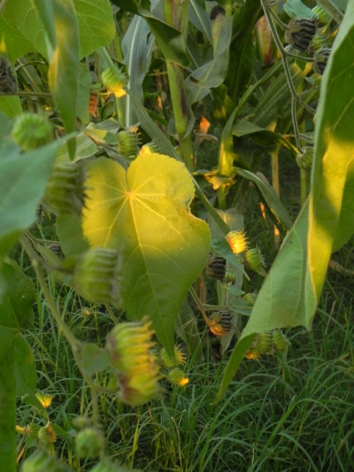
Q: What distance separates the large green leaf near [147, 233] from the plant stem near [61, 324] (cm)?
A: around 18.7 cm
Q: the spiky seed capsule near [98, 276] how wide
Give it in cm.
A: around 2.0 cm
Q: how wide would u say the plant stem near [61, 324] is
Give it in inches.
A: around 0.1 in
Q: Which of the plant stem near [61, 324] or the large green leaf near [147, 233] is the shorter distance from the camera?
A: the plant stem
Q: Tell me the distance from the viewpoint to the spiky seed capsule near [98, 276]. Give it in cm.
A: around 34.7 cm
